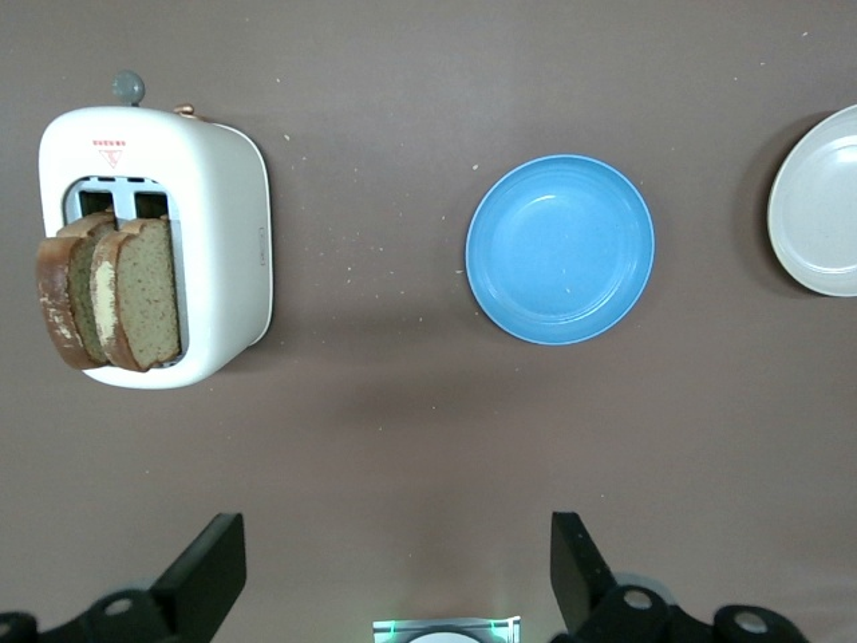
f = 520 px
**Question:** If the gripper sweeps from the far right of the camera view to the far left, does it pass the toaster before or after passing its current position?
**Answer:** after

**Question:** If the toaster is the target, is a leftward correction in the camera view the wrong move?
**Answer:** no

